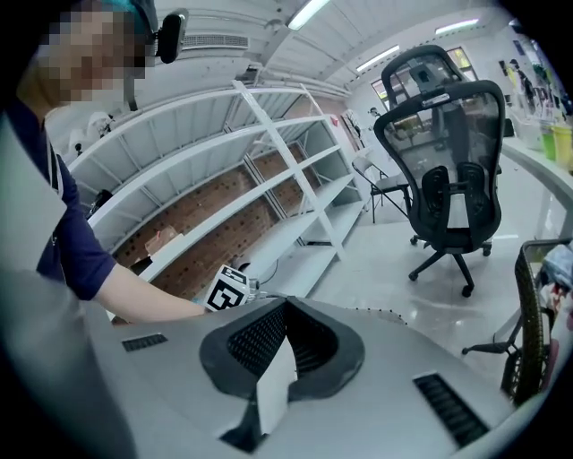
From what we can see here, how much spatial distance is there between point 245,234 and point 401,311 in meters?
1.475

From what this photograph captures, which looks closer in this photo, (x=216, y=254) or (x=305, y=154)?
(x=216, y=254)

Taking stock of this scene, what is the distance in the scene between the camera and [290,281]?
1227mm

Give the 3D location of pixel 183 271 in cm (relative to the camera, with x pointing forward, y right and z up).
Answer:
(103.7, -96.4, -38.4)

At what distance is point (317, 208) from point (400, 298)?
92.9 centimetres

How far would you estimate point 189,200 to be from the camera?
3.596ft

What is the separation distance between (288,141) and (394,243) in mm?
1779

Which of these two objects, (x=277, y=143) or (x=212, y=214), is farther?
(x=212, y=214)

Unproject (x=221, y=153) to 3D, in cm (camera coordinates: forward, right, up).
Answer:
(91.6, -51.6, 59.6)

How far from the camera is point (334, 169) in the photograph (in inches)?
71.69

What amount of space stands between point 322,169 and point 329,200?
0.915 meters

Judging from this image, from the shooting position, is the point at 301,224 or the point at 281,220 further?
the point at 281,220

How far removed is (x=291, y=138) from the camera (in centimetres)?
163.3

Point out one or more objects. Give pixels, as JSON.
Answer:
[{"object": "black office chair", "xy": [448, 178]}]

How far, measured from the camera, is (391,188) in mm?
1112

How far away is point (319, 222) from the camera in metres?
1.732

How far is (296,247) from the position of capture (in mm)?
1706

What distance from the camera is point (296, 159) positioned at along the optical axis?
1.811m
